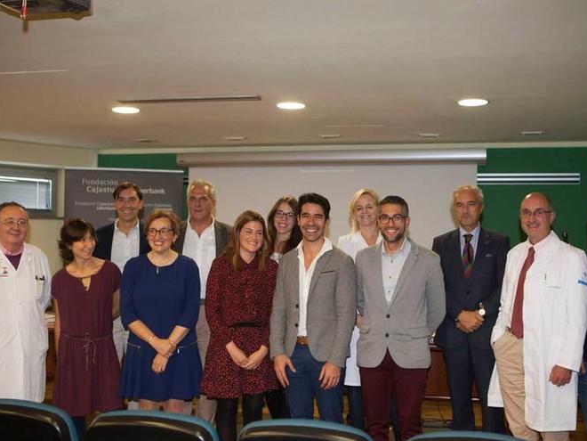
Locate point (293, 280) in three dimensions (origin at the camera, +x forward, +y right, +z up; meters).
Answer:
(3.59, 0.00, -0.30)

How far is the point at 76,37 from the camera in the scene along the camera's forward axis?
364 centimetres

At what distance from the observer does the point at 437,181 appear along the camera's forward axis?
7435 mm

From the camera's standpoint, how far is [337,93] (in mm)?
4910

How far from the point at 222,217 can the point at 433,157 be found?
2420 millimetres

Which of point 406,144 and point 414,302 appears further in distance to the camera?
point 406,144

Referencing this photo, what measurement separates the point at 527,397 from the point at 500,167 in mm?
4534

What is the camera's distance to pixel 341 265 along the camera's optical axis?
3552 millimetres

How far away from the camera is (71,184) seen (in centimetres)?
767

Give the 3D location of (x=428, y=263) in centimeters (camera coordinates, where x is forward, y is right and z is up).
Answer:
(359, 69, -22)

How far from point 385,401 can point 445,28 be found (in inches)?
73.3

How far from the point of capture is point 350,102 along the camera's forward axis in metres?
5.22

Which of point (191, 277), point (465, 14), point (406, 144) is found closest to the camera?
point (465, 14)

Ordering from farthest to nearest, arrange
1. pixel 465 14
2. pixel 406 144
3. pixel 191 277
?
1. pixel 406 144
2. pixel 191 277
3. pixel 465 14

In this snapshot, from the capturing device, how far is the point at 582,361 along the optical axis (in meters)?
3.39

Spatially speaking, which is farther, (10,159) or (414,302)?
(10,159)

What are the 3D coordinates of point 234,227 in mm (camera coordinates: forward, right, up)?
(3734, -310, -37)

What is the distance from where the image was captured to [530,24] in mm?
3279

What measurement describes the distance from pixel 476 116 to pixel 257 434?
4.39m

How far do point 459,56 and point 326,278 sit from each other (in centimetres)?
145

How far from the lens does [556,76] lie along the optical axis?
4.33 metres

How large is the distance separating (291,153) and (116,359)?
13.5 ft

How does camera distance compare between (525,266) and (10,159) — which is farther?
(10,159)
